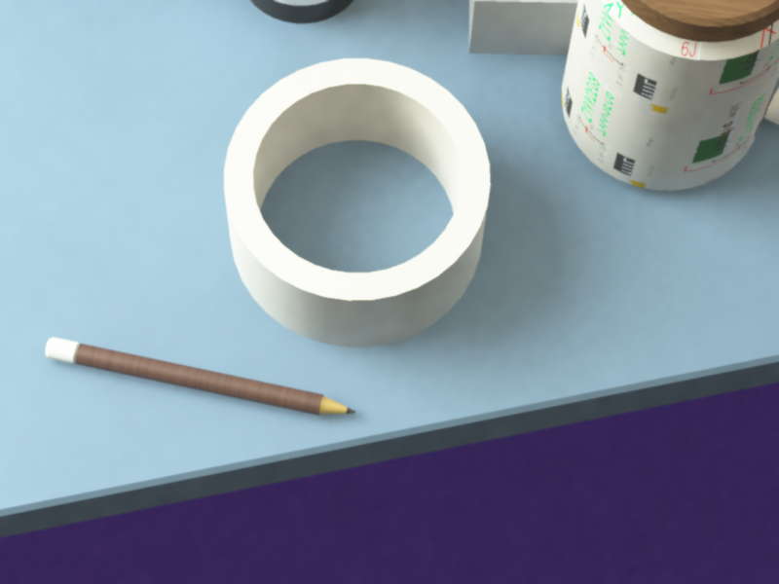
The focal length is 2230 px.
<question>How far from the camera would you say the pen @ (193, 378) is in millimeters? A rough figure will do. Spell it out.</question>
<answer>eight hundred twenty-two millimetres</answer>
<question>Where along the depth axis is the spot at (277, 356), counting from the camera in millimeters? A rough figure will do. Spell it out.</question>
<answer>eight hundred thirty-four millimetres</answer>
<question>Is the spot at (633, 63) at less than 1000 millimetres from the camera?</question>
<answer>yes</answer>
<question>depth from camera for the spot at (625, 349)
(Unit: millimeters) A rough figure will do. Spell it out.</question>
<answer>eight hundred thirty-eight millimetres</answer>
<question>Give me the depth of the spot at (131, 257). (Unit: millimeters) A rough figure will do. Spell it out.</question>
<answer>eight hundred forty-eight millimetres</answer>
